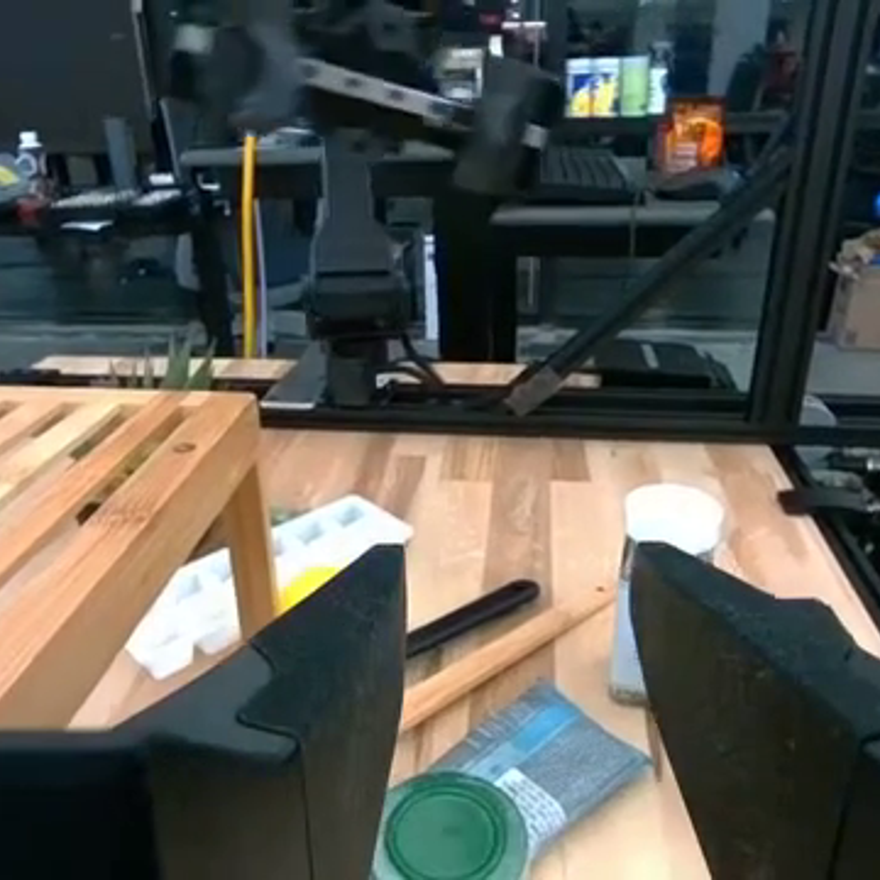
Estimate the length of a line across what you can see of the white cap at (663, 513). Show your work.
Real size: about 4.5 cm
Endpoints: (627, 504), (722, 528)
Apparent size = sqrt((722 - 627)^2 + (528 - 504)^2) = 98 px
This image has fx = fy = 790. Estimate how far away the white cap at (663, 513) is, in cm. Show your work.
Distance = focal length * real size / apparent size = 790 * 4.5 / 98 = 36.3 cm
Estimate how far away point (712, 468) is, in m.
0.645
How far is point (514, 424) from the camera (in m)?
0.704
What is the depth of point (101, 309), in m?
3.597
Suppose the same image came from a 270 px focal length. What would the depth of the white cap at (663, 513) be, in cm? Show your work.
Distance = focal length * real size / apparent size = 270 * 4.5 / 98 = 12.4 cm
